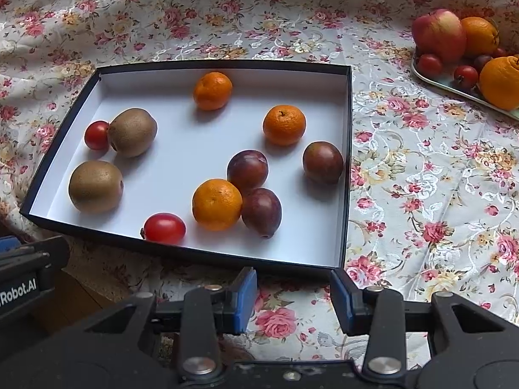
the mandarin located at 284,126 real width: 4.0 cm.
